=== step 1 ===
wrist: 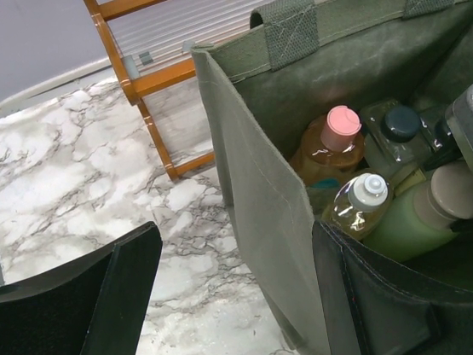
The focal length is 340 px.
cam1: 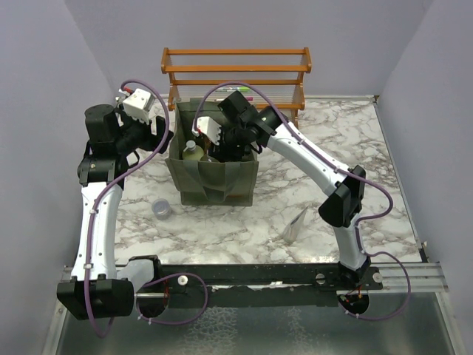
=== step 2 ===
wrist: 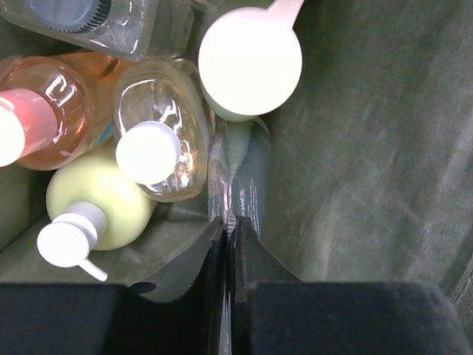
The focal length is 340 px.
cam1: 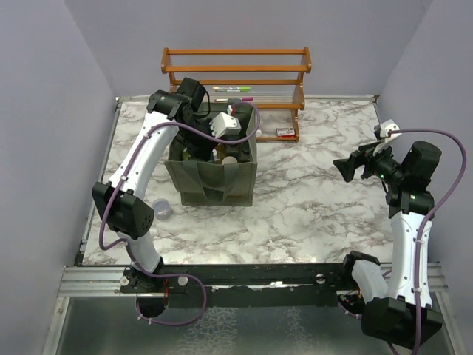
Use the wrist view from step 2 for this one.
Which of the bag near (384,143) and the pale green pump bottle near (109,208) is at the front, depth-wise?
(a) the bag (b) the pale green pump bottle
(a)
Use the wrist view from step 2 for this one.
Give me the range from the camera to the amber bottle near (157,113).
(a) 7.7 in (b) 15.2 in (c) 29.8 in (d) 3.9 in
(a)
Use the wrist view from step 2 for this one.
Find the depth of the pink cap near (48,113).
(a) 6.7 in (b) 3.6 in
(a)
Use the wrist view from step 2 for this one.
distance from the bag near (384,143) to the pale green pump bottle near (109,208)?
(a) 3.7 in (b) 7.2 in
(b)
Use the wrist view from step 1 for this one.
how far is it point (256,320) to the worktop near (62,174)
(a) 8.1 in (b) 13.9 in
(b)
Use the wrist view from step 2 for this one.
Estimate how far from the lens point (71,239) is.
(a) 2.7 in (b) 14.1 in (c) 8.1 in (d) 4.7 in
(c)
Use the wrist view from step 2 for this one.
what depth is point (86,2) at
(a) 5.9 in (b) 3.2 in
(a)
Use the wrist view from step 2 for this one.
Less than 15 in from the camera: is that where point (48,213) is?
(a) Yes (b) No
(a)
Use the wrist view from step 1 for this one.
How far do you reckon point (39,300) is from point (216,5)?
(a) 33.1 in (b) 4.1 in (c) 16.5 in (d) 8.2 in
(c)
